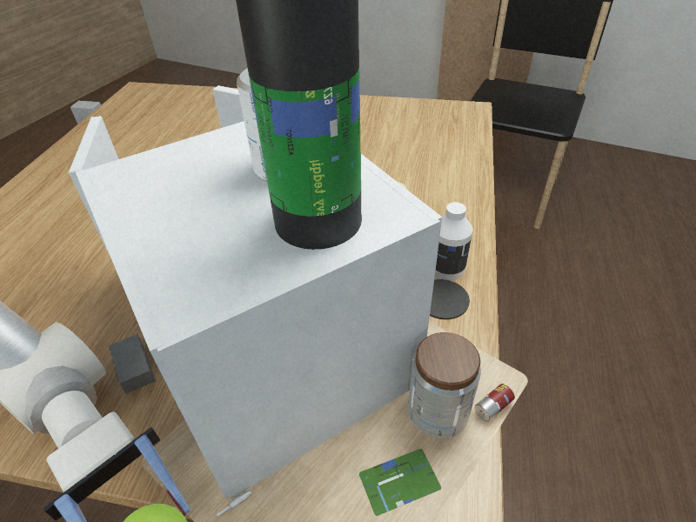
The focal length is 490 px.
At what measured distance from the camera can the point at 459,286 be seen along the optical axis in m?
0.82

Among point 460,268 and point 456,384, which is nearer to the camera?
point 456,384

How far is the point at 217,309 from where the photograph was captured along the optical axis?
1.358 feet

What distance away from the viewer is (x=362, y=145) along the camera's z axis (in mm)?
1165

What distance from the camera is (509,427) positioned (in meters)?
1.50

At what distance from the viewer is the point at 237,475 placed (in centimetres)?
56.1

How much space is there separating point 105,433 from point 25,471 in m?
0.16

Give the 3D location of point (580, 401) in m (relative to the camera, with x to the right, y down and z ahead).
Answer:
(0.738, 0.446, 1.561)

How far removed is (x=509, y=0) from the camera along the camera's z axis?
201.4 cm

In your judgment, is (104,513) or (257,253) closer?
(257,253)

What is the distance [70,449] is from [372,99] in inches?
43.05

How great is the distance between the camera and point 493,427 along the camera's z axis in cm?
63.9

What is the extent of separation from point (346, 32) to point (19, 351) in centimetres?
54.6

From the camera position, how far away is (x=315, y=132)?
0.38 meters

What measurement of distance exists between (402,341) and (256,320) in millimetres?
224

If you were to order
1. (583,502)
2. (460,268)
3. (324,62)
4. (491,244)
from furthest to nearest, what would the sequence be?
(583,502) > (491,244) > (460,268) > (324,62)

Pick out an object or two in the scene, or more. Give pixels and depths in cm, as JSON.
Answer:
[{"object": "bottle", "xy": [453, 243], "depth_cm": 77.6}, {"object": "card", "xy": [399, 481], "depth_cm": 59.2}, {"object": "plug", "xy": [236, 502], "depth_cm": 57.4}, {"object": "battery", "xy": [494, 402], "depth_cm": 63.7}]

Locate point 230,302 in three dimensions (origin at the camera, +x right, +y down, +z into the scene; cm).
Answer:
(-10.1, 3.5, 41.9)
